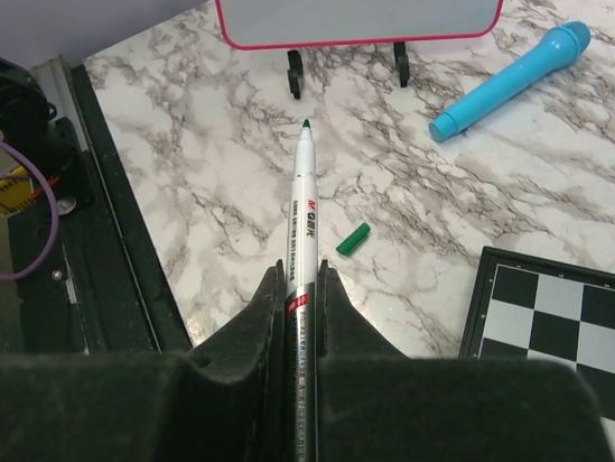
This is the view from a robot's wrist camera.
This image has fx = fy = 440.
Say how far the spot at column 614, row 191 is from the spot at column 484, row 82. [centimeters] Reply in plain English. The direct distance between the spot at column 614, row 191 and the spot at column 484, row 82 works out to 18.6 cm.
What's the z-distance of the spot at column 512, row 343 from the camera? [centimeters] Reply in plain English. Measured from the camera, the spot at column 512, row 343 is 35.2 cm away.
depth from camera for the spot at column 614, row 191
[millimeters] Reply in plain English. The spot at column 614, row 191 has a depth from the camera of 429 mm.
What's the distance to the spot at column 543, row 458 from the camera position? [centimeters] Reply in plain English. From where the picture was taken, the spot at column 543, row 458 is about 2.9 cm away.
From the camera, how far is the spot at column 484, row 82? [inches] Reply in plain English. From the viewpoint of this photo, the spot at column 484, row 82 is 19.9 in away.
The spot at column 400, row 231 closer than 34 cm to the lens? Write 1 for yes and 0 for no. 0
